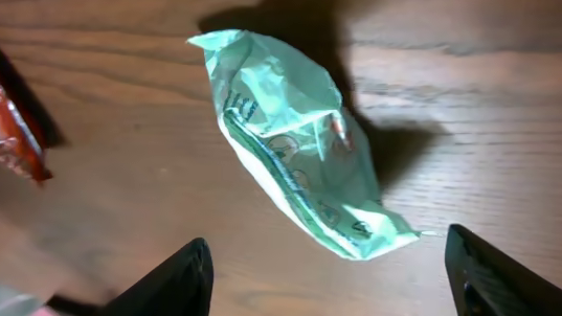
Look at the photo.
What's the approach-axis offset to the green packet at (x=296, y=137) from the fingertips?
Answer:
0.043m
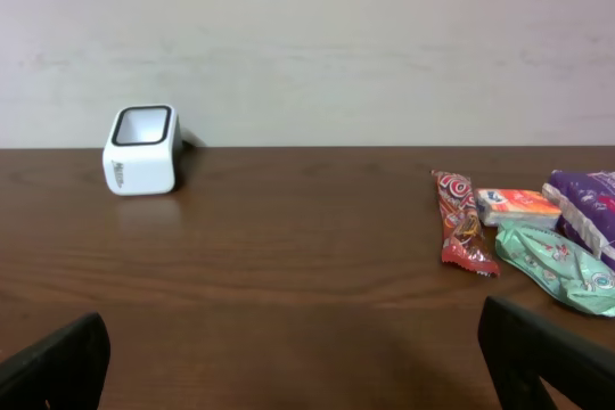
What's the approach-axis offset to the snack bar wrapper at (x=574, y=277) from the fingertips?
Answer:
0.176m
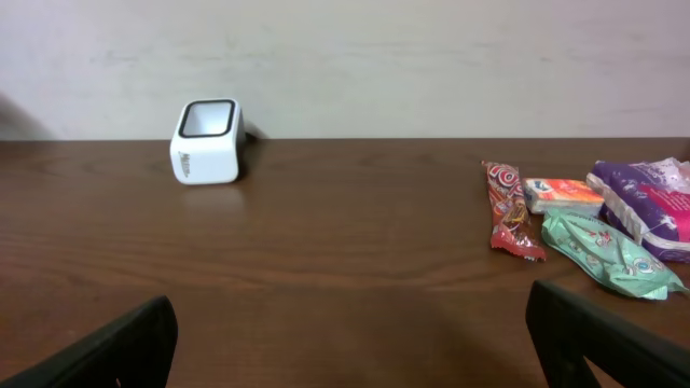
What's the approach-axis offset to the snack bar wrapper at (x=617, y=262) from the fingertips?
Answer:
0.176m
